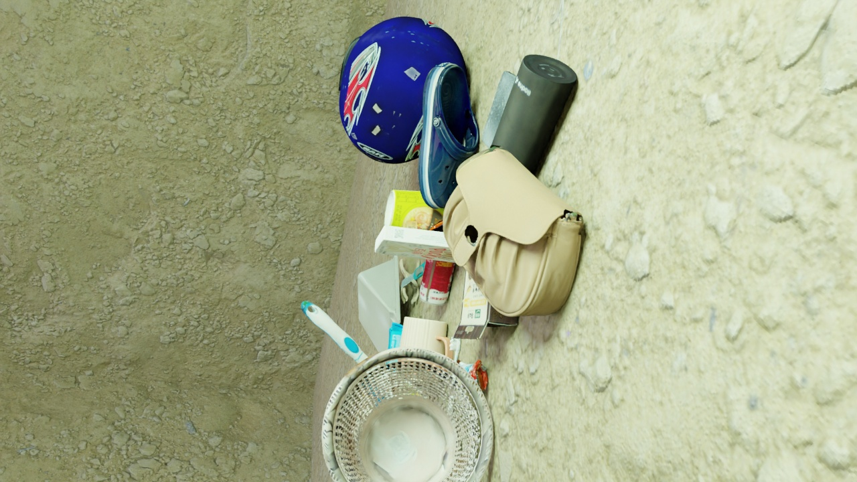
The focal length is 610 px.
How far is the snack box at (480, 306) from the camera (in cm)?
84.3
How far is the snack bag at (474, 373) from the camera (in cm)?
90.0
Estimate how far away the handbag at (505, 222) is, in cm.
71.3
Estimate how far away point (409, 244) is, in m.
1.004
